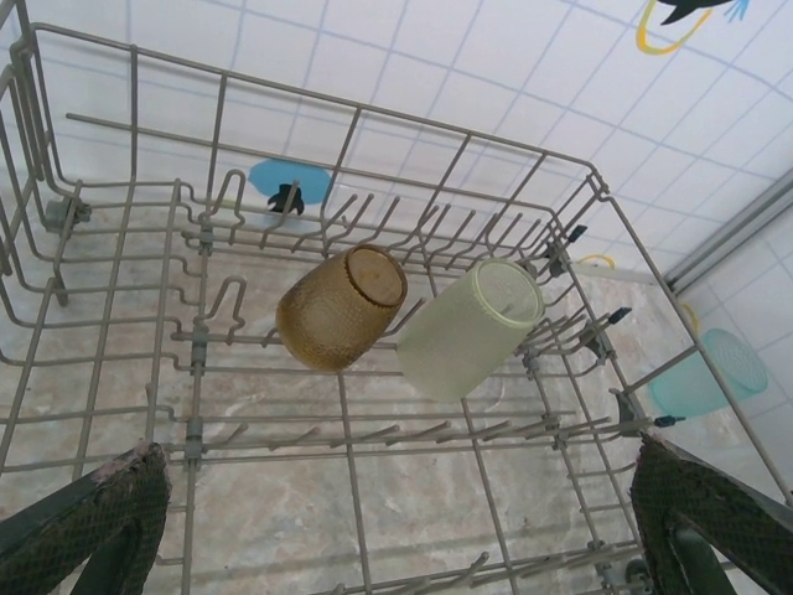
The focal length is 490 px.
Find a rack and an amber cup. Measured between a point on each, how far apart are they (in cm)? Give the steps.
Rack: at (144, 282), depth ≈ 41.6 cm
Amber cup: at (340, 309), depth ≈ 31.3 cm
Offset in the image plane ≈ 18.2 cm
Depth offset = 41.6 - 31.3 = 10.3 cm
Total distance = √(offset in the image plane² + depth offset²) = √(18.2² + 10.3²) = 20.9 cm
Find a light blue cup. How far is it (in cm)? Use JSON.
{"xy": [687, 391], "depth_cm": 52.6}
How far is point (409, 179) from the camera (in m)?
0.551
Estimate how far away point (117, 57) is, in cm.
39.5
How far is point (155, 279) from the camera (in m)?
0.422
